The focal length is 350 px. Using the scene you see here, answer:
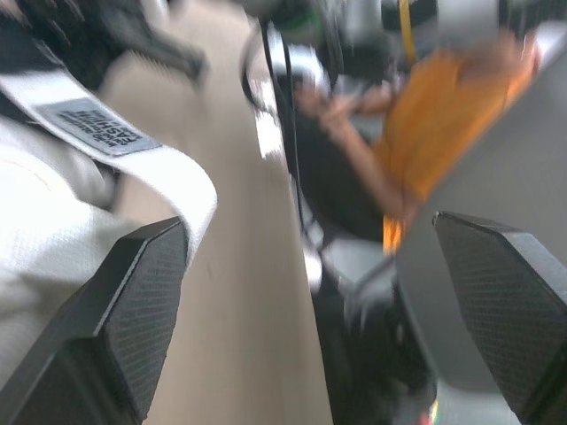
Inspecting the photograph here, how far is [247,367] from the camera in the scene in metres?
0.17

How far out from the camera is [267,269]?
0.22 m

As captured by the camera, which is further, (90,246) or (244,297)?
(244,297)

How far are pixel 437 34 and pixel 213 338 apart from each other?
30.3cm

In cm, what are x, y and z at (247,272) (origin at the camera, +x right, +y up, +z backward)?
(-2.3, -3.8, -21.3)

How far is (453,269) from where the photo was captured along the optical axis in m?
0.10

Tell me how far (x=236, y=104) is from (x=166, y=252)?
10.61 inches

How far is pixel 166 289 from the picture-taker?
80 millimetres

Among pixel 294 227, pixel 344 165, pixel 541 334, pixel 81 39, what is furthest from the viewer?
pixel 344 165

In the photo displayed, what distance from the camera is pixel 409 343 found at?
31.8cm

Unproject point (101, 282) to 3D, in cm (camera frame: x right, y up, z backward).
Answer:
(-3.4, -1.3, -6.3)

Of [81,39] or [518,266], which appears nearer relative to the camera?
[518,266]

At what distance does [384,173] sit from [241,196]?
2.548 ft

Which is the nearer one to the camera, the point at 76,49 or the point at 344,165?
the point at 76,49

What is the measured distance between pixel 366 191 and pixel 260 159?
27.16 inches

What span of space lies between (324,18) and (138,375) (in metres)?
0.30

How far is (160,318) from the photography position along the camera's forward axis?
76mm

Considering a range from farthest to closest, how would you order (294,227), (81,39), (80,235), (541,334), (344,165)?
(344,165) > (294,227) > (81,39) > (80,235) > (541,334)

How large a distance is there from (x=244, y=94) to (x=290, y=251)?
17.9 cm

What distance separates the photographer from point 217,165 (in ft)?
0.84

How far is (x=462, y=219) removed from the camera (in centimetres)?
9.4

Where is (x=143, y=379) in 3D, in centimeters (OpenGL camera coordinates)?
(-2.8, -3.3, -6.7)

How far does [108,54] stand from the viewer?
0.18 m
